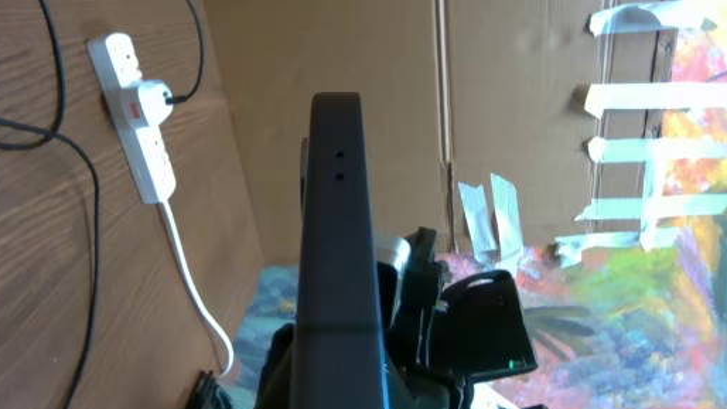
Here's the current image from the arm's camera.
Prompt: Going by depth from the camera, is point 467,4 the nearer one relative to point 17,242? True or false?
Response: False

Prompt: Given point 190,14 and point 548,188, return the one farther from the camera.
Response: Point 548,188

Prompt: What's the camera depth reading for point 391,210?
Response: 40.4 in

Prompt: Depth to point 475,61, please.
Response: 35.1 in

